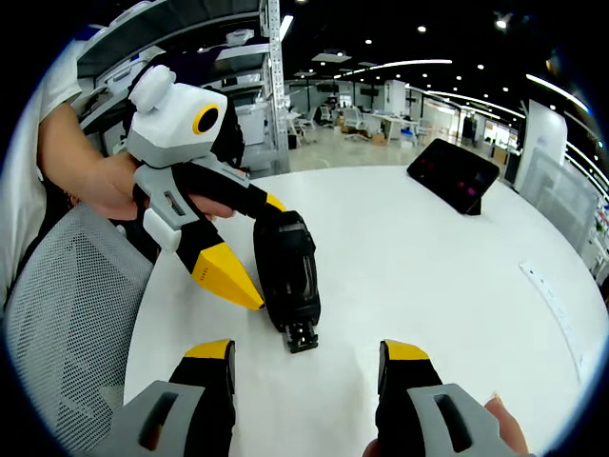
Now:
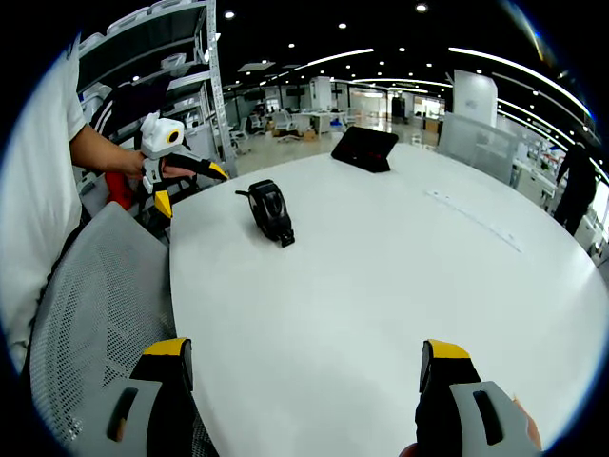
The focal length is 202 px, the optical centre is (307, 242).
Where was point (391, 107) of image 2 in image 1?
[462, 126]
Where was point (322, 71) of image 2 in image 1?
[397, 75]
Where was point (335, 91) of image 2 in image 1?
[409, 99]
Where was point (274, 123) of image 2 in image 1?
[344, 118]
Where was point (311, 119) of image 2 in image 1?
[382, 122]
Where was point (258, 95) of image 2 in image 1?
[331, 88]
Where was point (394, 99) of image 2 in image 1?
[466, 119]
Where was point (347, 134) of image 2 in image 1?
[430, 150]
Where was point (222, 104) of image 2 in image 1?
[281, 83]
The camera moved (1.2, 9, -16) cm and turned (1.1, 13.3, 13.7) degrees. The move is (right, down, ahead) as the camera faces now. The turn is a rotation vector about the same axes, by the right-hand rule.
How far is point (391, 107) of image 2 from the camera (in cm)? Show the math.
Same point in image 1: (462, 126)
Lens distortion: too large to triangulate
Depth ≈ 444.9 cm
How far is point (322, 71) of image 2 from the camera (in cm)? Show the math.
Same point in image 1: (397, 75)
Lens distortion: too large to triangulate
Depth ≈ 428.8 cm
